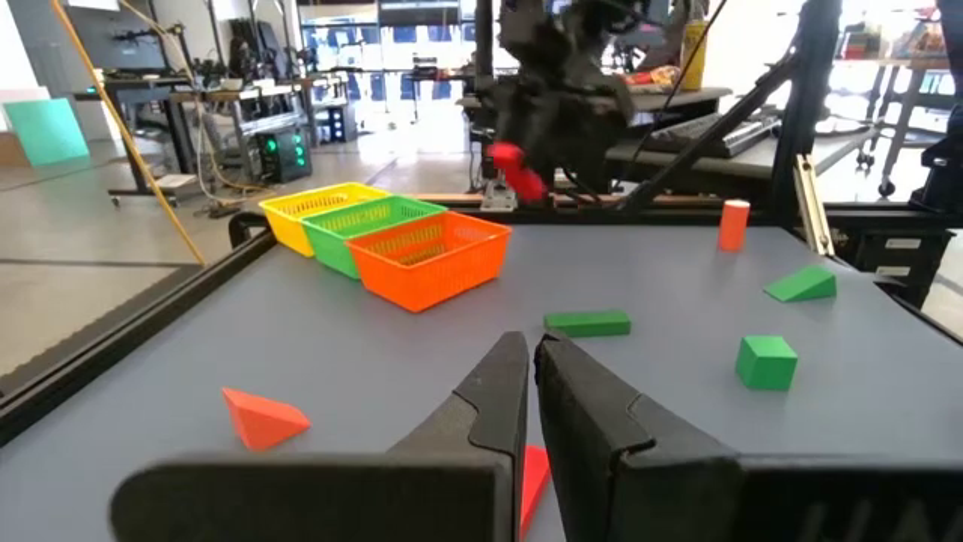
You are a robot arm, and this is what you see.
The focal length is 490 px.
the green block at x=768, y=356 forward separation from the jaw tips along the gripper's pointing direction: 215 millimetres
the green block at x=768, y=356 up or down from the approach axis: down
